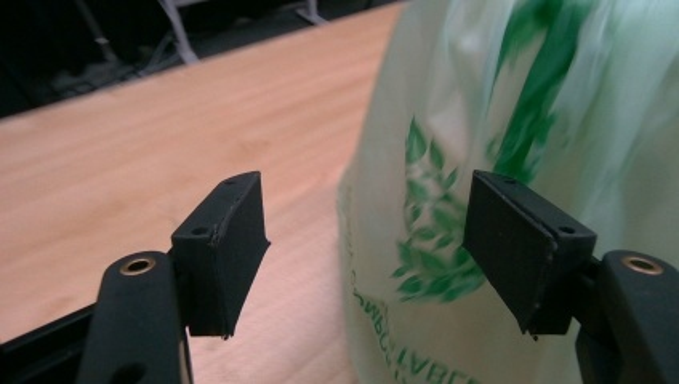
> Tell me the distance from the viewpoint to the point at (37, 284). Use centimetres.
21.2
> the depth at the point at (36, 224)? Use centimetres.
24.3
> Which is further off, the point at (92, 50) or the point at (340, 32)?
point at (92, 50)
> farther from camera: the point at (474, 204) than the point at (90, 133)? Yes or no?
no
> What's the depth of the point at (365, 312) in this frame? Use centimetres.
17.5
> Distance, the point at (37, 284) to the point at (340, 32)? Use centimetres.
39.5
